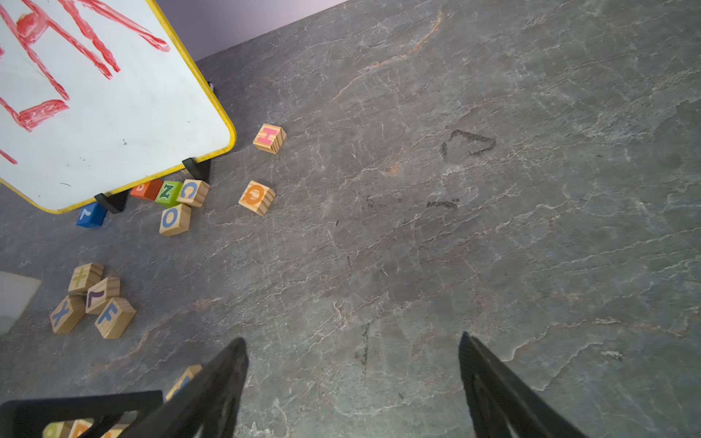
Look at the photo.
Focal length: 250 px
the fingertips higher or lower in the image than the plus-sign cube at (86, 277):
Lower
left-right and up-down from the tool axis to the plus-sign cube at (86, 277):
Left by 13.1 inches, down by 4.5 inches
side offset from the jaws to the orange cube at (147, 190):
Left by 11.1 inches
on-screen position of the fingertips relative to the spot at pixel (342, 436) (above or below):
Above
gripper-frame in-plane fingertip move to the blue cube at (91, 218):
Left by 14.6 inches, down by 2.8 inches
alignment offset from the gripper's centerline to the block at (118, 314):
Left by 10.2 inches, down by 4.9 inches
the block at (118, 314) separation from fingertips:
12.4 inches
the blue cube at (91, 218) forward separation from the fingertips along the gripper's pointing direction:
9.5 inches
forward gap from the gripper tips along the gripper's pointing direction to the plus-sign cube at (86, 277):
6.8 inches
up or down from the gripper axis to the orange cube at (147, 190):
Down
